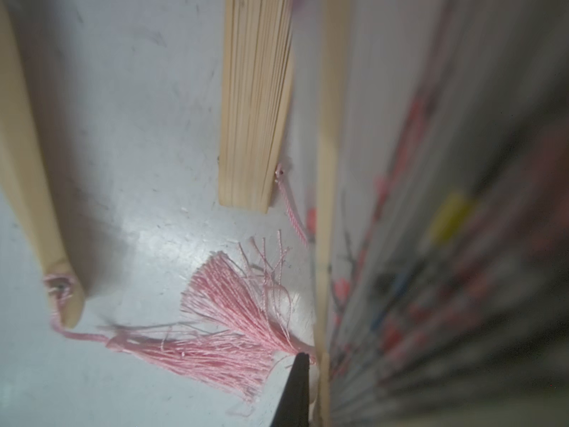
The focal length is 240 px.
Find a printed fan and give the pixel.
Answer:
[324, 258]

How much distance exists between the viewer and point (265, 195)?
0.10 meters

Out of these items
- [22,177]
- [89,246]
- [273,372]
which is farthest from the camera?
[273,372]

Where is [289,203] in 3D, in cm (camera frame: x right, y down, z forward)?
(0.3, -0.4, 10.6)

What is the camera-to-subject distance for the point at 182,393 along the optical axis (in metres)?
0.13

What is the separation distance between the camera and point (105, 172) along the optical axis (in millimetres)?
102

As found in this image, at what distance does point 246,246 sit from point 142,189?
4.9cm

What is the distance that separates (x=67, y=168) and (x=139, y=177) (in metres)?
0.03

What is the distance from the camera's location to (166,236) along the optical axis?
0.11m

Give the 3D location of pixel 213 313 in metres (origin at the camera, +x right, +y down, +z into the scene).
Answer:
(-0.035, 0.047, 0.121)

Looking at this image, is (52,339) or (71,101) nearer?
(71,101)

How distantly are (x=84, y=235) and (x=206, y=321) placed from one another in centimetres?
6.4

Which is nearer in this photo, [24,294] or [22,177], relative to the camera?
[22,177]

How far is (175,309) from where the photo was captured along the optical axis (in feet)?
0.39

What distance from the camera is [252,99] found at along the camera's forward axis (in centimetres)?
9.3

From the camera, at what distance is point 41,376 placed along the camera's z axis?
4.91 inches

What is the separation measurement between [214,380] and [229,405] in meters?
0.02

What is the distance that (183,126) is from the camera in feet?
0.33
